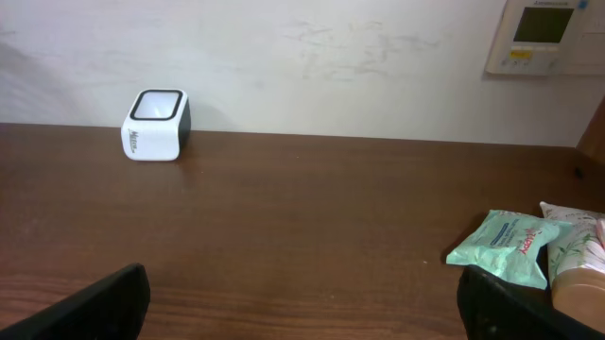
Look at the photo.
Prompt: Is the camera closer to pixel (544, 316) than to the wall panel @ (544, 37)?
1. No 2. Yes
Response: 2

Prompt: Estimate the distance from the camera to the scanner @ (156, 124).
1. 141.7 cm 2. 83.8 cm 3. 49.6 cm
Response: 3

Prompt: Compare the depth of pixel (397, 263) and pixel (152, 80); which is closer to the camera?
1. pixel (397, 263) 2. pixel (152, 80)
Response: 1

